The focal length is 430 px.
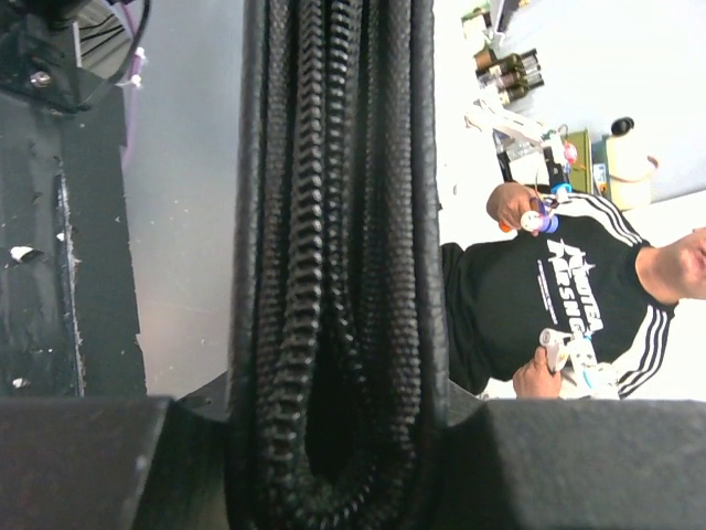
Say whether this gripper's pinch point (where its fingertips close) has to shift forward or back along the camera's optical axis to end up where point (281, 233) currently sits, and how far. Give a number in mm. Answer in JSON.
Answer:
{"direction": "back", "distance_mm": 84}

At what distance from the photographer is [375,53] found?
0.228ft

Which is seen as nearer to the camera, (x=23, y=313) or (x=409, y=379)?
(x=409, y=379)

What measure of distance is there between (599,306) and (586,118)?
1422mm

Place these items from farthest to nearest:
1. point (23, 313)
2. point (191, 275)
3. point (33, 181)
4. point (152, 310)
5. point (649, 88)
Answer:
point (649, 88)
point (191, 275)
point (152, 310)
point (33, 181)
point (23, 313)

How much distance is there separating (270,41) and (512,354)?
1.07 m

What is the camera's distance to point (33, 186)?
0.33 meters

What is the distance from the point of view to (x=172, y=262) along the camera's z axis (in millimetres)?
428

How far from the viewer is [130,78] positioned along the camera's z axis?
0.43 meters

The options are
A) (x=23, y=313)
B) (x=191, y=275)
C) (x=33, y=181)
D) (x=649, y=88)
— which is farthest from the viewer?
(x=649, y=88)

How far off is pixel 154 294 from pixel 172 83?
0.824ft

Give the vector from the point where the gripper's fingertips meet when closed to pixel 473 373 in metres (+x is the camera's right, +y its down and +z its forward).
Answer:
(0.323, 0.242, 0.923)

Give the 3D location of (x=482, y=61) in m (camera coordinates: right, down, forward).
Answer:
(0.738, -1.108, 2.292)

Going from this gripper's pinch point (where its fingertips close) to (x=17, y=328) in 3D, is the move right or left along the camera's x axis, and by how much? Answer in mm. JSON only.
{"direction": "left", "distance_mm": 226}

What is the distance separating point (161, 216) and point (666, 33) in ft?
8.06

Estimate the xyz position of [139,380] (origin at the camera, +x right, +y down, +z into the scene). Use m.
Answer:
(-0.174, 0.094, 0.365)

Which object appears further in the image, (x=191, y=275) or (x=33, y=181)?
(x=191, y=275)

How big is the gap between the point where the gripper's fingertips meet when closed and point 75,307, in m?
0.28

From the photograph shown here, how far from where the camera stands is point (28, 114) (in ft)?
1.11

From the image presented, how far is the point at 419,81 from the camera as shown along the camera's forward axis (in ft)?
0.23

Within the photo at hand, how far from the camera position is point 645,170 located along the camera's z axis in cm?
183.0

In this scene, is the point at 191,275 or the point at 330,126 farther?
the point at 191,275

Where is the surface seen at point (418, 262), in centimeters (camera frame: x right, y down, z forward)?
(1.1, -0.1, 6.4)

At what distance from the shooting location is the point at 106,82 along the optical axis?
40.4cm

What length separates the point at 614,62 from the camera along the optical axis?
2.04 m

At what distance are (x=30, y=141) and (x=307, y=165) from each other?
1.216 feet

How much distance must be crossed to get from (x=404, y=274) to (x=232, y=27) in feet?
2.24
